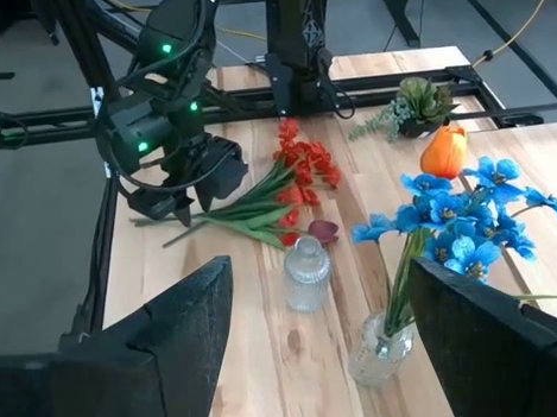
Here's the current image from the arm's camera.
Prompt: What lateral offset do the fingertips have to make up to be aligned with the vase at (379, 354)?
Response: Just about 7.9 centimetres right.

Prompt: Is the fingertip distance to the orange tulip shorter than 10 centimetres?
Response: No.

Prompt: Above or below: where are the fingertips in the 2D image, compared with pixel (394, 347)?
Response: In the 2D image, the fingertips are above pixel (394, 347).

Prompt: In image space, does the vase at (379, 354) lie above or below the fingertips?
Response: The vase at (379, 354) appears below the fingertips in the image.

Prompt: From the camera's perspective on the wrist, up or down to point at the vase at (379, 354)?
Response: Down from the camera's view.

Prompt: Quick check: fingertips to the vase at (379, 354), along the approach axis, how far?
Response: About 21.8 centimetres, forward only.

